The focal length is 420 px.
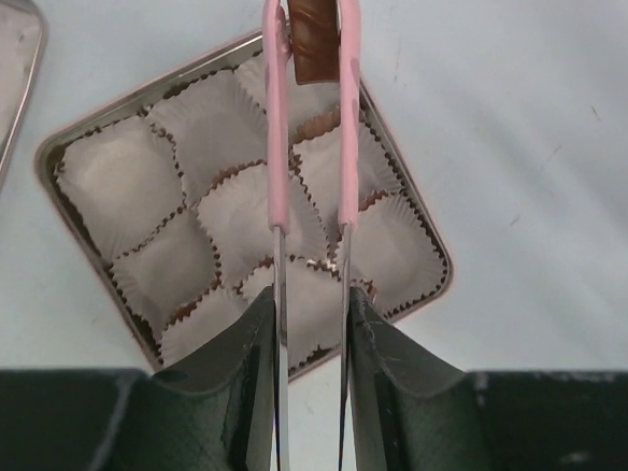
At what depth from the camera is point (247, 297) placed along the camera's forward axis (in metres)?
0.257

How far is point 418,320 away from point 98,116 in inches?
9.55

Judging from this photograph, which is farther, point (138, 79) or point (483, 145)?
point (483, 145)

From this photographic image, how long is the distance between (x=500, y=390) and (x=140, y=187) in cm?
27.2

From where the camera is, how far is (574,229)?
1.029ft

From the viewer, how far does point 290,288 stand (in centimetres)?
25.9

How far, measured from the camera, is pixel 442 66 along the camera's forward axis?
300 millimetres

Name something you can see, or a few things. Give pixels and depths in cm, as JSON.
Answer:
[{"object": "square metal tin", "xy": [48, 150], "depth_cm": 23.0}]

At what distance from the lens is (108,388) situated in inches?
1.36

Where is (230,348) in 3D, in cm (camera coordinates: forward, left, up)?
(9.1, 1.8, -2.5)

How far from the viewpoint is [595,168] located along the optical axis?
0.315 metres

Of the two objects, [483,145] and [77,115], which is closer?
[77,115]

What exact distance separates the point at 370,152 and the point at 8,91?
0.761 feet

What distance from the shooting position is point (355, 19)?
14.3 cm

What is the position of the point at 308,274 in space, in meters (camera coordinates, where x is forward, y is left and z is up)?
(0.258, 0.004, -0.024)

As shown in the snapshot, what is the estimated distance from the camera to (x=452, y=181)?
0.302 metres

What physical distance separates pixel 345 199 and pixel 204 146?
0.156 metres

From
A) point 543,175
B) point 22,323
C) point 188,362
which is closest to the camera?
point 188,362
